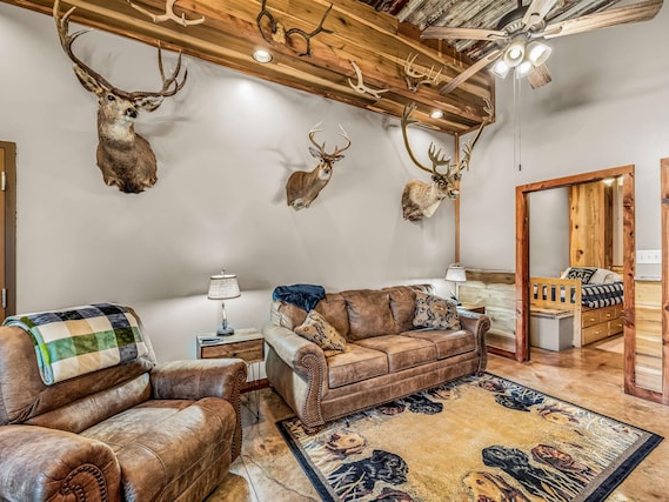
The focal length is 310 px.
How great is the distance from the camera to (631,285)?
303 centimetres

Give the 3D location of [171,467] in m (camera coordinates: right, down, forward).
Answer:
(-0.74, 0.98, 1.45)

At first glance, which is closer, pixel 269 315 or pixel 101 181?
pixel 101 181

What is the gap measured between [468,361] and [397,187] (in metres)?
2.38

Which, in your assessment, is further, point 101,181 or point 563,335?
point 563,335

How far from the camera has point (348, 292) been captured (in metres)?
3.58

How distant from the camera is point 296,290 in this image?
3243mm

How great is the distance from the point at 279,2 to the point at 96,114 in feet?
6.20

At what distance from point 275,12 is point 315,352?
120 inches

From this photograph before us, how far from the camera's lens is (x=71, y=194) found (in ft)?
8.45

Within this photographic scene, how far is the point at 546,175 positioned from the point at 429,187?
4.66 ft

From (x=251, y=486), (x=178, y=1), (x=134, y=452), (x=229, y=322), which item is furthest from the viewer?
(x=229, y=322)

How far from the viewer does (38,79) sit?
2.47 meters

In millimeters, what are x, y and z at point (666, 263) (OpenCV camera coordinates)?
(3060, 120, 2793)

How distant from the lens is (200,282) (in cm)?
308

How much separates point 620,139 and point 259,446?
14.6ft

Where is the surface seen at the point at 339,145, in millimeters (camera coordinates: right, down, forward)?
(67, -1310, 3879)

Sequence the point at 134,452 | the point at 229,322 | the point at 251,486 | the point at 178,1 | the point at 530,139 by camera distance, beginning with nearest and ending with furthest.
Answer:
the point at 134,452 < the point at 251,486 < the point at 178,1 < the point at 229,322 < the point at 530,139

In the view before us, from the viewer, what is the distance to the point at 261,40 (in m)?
2.79

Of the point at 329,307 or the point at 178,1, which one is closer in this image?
the point at 178,1

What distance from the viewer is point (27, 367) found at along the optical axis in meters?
1.63

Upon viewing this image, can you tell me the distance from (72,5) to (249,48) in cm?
132

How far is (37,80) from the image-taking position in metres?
2.47
